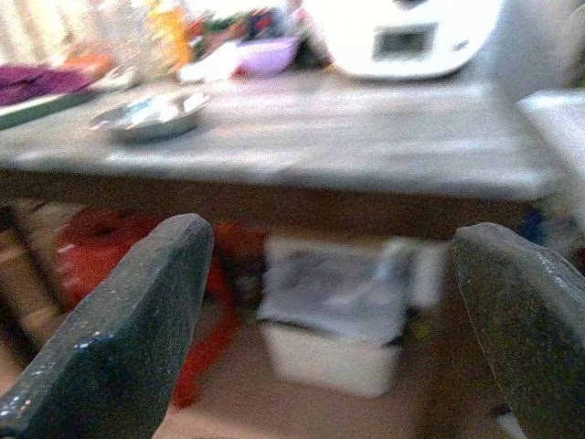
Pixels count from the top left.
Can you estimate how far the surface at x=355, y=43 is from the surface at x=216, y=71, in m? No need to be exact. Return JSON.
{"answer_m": 0.38}

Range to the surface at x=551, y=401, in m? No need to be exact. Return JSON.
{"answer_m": 0.06}

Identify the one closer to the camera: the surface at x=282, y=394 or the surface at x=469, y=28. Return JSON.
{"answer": "surface at x=469, y=28"}

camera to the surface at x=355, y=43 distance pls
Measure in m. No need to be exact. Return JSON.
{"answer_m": 0.70}

